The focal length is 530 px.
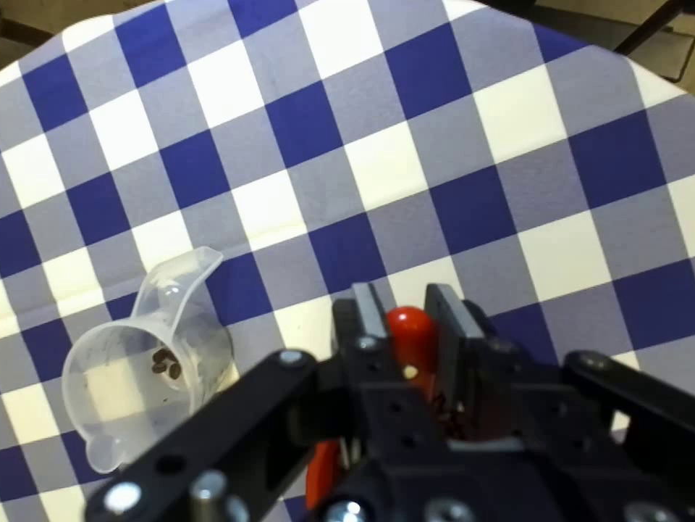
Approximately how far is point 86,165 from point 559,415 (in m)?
0.36

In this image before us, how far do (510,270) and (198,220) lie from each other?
207mm

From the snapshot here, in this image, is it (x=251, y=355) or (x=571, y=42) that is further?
(x=251, y=355)

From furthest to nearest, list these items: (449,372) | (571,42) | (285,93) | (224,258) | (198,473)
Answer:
(224,258)
(285,93)
(571,42)
(449,372)
(198,473)

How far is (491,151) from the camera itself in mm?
325

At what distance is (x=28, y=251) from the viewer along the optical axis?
38.7cm

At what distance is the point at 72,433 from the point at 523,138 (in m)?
0.39

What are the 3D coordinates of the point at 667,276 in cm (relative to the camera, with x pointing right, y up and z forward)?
(18.1, -0.9, 32.1)

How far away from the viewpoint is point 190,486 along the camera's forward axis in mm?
82

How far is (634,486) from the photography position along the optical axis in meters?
0.08

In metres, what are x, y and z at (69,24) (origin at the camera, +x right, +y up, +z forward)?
(-0.607, 0.518, 1.116)

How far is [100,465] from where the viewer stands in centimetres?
30.4

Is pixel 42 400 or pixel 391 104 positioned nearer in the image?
pixel 391 104

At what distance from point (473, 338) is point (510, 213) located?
0.679 ft

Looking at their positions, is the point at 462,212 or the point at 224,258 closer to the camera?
the point at 462,212

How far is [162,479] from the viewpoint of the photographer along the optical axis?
83mm

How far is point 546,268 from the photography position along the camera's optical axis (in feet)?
1.08

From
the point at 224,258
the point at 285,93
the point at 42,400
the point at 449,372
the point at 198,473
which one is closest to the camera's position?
the point at 198,473

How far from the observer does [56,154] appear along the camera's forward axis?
0.37 metres

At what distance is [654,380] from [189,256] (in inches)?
9.86

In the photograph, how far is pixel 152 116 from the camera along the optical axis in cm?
35.5

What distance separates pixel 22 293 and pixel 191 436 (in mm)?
375

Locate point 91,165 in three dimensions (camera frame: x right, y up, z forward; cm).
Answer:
(-18.4, 6.9, 36.8)
